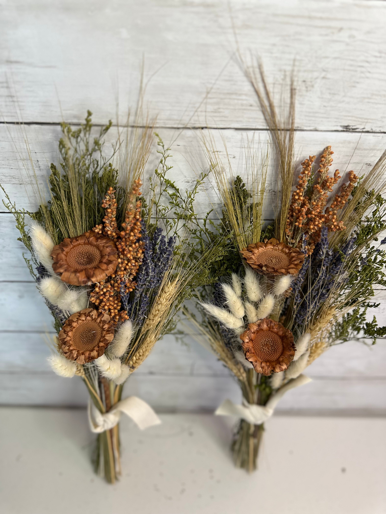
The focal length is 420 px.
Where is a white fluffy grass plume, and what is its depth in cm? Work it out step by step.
Position in the image: (42, 245)
Edge pixels: (34, 221), (52, 274)
Size in pixels = sqrt((52 - 34)^2 + (274 - 221)^2) = 56 px
True size: about 5.5 cm
Distance = focal length * true size / size in pixels = 420 * 5.5 / 56 = 41.2 cm
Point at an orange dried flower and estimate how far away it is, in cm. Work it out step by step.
Position in the image: (125, 253)
Edge pixels: (111, 322), (135, 181)
Size in pixels = sqrt((135 - 111)^2 + (322 - 181)^2) = 143 px
True size: about 14.1 cm
Distance = focal length * true size / size in pixels = 420 * 14.1 / 143 = 41.4 cm
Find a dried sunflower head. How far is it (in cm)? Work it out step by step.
Position in the image: (85, 258)
Edge pixels: (52, 264), (117, 253)
Size in pixels = sqrt((117 - 52)^2 + (264 - 253)^2) = 66 px
True size: about 6.4 cm
Distance = focal length * true size / size in pixels = 420 * 6.4 / 66 = 40.7 cm
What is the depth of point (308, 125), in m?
0.435
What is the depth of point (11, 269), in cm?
51.8
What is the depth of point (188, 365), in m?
0.613
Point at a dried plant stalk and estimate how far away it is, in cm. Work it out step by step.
Position in the image: (278, 139)
Edge pixels: (259, 61), (284, 239)
Size in pixels = sqrt((284 - 259)^2 + (239 - 61)^2) = 180 px
True size: about 18.4 cm
Distance = focal length * true size / size in pixels = 420 * 18.4 / 180 = 42.9 cm
